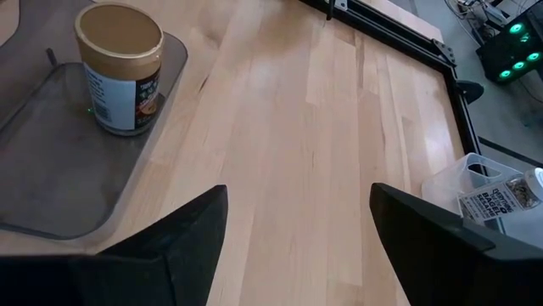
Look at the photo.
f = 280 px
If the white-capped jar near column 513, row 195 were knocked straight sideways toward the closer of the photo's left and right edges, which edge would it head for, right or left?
right
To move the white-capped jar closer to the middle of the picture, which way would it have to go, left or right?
left
